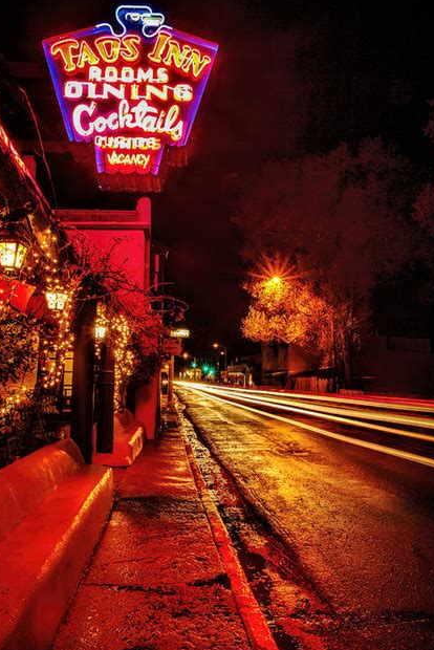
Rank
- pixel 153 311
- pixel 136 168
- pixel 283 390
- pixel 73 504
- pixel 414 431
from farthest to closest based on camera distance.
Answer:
pixel 283 390 > pixel 414 431 > pixel 136 168 > pixel 153 311 > pixel 73 504

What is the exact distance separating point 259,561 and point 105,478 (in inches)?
84.7

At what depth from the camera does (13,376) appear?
470cm

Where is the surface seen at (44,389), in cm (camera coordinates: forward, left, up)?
(650, 245, -91)

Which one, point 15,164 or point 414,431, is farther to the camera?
point 414,431

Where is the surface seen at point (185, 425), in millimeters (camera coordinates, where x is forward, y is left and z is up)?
(19631, 1364, -4247)

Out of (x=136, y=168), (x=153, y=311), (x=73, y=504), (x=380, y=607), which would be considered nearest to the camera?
(x=380, y=607)

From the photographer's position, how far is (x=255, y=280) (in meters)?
35.8

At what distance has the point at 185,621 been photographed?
3.45 m

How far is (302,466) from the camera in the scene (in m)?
9.70

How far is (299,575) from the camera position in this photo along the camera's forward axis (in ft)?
14.7

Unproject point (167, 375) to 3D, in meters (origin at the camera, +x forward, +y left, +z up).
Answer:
(26.55, 2.87, -2.92)

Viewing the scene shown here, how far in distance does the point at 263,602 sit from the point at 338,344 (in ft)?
101

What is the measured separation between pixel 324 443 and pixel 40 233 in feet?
31.4

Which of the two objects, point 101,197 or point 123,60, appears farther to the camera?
point 101,197

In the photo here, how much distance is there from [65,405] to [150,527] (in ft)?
30.5

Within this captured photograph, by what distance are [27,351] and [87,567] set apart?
7.48 ft

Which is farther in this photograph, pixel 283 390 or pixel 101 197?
pixel 283 390

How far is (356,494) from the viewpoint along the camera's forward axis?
735 centimetres

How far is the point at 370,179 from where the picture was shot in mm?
30007

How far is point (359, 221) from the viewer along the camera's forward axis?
30493 millimetres

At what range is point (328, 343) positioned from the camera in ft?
112

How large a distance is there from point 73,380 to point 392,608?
17.5ft
